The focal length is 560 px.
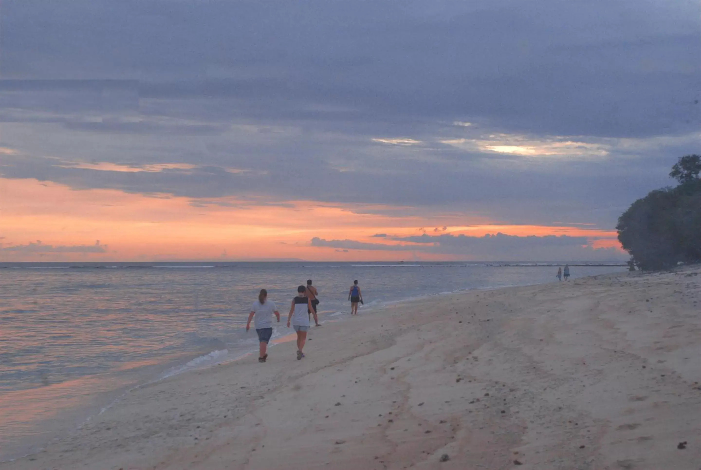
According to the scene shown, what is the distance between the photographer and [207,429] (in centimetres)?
760

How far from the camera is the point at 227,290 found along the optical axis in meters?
51.7

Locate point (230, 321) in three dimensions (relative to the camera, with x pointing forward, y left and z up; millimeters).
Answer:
(25031, 5346, -3867)

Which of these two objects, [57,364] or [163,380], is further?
[57,364]

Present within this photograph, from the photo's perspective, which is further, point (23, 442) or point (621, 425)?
point (23, 442)

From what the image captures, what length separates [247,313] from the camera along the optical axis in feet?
96.2

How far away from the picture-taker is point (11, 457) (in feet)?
25.0

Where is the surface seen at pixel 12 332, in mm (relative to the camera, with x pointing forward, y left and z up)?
(21156, 12765, -3664)

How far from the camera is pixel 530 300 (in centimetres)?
1838

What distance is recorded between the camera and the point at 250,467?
19.3 ft

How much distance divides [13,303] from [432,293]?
28.3 m

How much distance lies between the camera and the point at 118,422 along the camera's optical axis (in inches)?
344

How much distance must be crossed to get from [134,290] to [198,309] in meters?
23.4

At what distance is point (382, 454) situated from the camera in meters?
5.77

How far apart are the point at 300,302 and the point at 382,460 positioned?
7.57 metres

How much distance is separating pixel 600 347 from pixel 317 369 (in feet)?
16.8

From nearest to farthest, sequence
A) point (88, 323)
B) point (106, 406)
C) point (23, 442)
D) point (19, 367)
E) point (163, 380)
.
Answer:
1. point (23, 442)
2. point (106, 406)
3. point (163, 380)
4. point (19, 367)
5. point (88, 323)

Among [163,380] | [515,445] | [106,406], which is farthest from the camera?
[163,380]

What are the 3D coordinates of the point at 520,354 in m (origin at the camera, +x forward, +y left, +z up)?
(9.25, -2.81, -1.98)

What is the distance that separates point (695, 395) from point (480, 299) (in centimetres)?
1781

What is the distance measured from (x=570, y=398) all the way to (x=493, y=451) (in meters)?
1.69

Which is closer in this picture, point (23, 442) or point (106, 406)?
point (23, 442)

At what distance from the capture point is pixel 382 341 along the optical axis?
13.6 m
